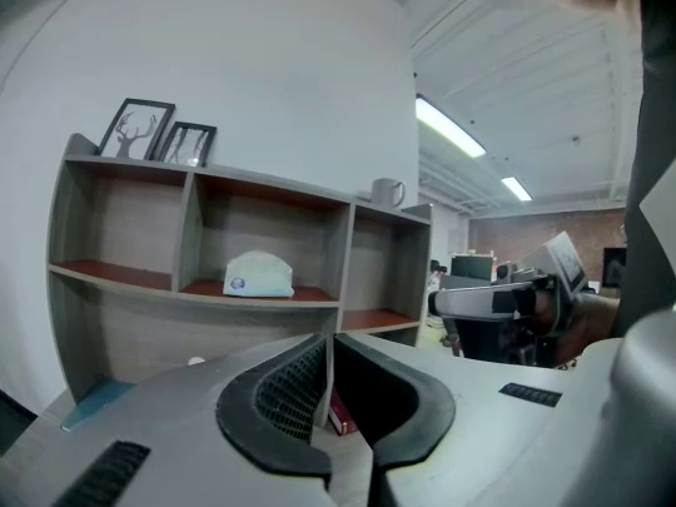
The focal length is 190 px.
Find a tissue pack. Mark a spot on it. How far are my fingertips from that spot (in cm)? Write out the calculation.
Where the fingertips would meet: at (337, 328), depth ≈ 11.0 cm
Tissue pack: at (259, 276), depth ≈ 33.3 cm
Forward = object depth - fingertip depth = 33.3 - 11.0 = 22.3 cm
Right of the fingertips ≈ -12.6 cm
Down from the fingertips ≈ 1.0 cm
Distance = √(forward² + right² + down²) = √(22.3² + (-12.6)² + 1.0²) = 25.6 cm
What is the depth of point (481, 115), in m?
1.572
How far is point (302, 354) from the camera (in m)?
0.082
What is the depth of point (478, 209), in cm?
408.9
